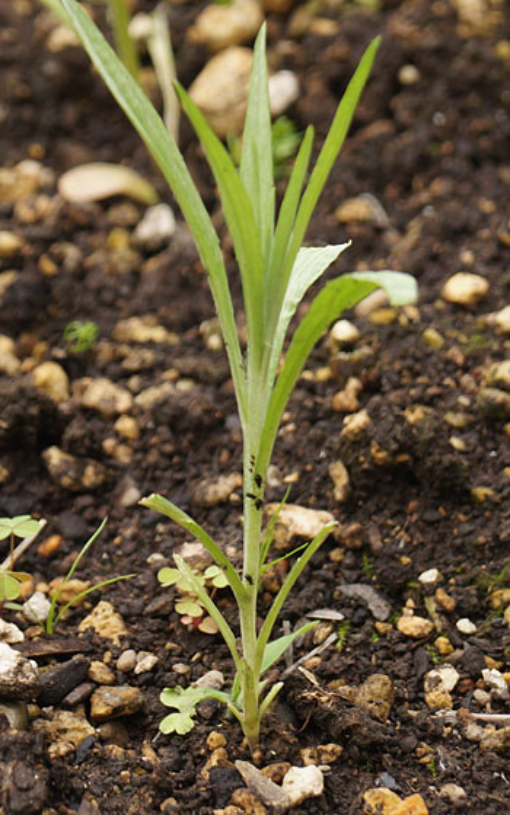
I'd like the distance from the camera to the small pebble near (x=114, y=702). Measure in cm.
36.1
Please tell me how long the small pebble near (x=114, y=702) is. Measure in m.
0.014
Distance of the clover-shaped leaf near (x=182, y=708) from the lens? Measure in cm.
35.4
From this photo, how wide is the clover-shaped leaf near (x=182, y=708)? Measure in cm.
1.5
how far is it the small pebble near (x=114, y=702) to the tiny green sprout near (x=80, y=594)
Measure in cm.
3.6
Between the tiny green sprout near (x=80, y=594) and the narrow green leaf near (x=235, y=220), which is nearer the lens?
narrow green leaf
